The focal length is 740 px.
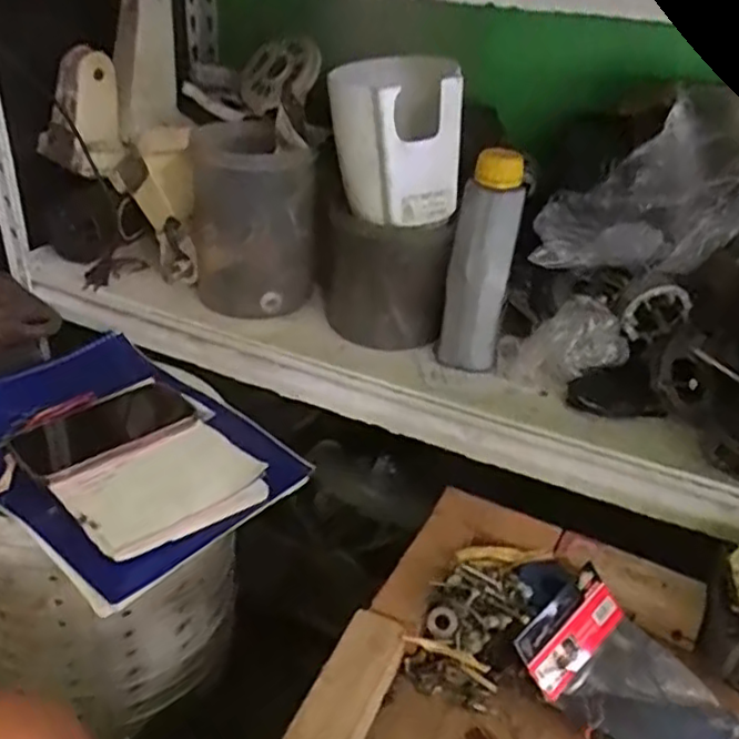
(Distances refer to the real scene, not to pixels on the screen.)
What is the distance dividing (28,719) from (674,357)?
0.565 m

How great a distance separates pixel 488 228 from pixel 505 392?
15.7 cm

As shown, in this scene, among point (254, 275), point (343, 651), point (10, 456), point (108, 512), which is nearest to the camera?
point (343, 651)

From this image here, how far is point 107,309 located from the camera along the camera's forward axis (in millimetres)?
850

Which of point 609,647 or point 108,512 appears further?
point 108,512

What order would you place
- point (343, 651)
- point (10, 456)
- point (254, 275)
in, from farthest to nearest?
point (254, 275), point (10, 456), point (343, 651)

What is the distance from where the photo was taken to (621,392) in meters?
0.714

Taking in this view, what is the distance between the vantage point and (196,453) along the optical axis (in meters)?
0.668

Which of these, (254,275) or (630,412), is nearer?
(630,412)

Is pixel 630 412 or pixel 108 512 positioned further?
pixel 630 412

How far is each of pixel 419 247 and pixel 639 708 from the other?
1.422 ft

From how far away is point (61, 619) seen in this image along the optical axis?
2.104 ft

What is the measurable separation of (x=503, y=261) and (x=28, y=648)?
557 millimetres

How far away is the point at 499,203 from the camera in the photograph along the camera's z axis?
0.689 m

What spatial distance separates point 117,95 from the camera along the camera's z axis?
0.922 meters

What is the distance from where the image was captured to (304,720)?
18.39 inches

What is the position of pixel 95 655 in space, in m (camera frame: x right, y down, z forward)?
(-0.254, 0.265, 0.684)

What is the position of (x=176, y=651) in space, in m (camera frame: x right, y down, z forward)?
(-0.194, 0.285, 0.743)

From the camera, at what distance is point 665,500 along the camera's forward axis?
61.9cm

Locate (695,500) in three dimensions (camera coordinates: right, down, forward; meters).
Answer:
(0.269, 0.109, 0.609)

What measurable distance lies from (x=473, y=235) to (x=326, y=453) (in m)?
0.354

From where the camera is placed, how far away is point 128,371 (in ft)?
2.698

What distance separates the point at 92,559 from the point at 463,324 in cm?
39.3
